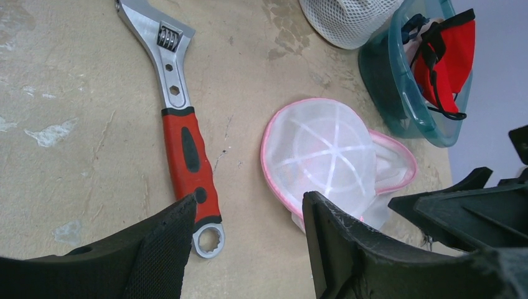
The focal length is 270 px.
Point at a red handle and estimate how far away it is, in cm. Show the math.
Pixel: (189, 165)
Endpoints: (177, 109), (202, 225)
Span in the image = sqrt((202 - 177)^2 + (225 - 109)^2) = 119 px
True span ≈ 10.2 cm
Distance from the camera = focal length * true span / span in the image = 270 * 10.2 / 119 = 23.1 cm
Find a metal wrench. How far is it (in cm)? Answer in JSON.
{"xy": [164, 35], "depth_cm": 23.4}
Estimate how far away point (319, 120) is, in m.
0.304
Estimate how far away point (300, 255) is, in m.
0.313
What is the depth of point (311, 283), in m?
0.317
